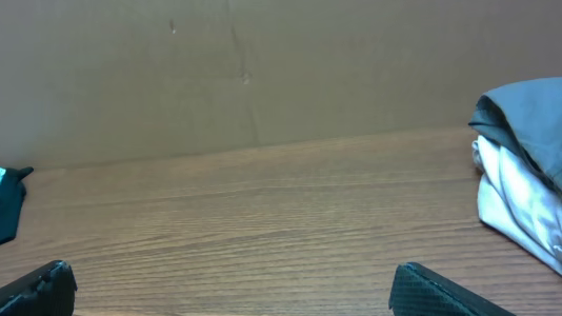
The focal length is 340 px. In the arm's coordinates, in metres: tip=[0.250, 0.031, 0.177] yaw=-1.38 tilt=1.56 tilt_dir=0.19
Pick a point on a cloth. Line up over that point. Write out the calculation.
Cloth: at (522, 208)
Spot straight below the gripper: below the image
Offset right in the image ≈ 0.238 m
Offset up in the image ≈ 0.187 m
Image right, in the arm's axes = (cos(yaw), sin(yaw)) = (cos(-1.38), sin(-1.38)) = (0.190, -0.982)
Image up, in the arm's axes = (-sin(yaw), cos(yaw)) = (0.982, 0.190)
Move = offset right * image right + offset up * image up = 0.238 * (0.190, -0.982) + 0.187 * (0.982, 0.190) = (0.229, -0.198) m
New position = tip + move = (0.250, 0.031) + (0.229, -0.198) = (0.479, -0.167) m
Distance to move = sqrt(0.229^2 + (-0.198)^2) = 0.303 m
Lined up to begin with (within 0.02 m)? 0.303 >= 0.02, so no
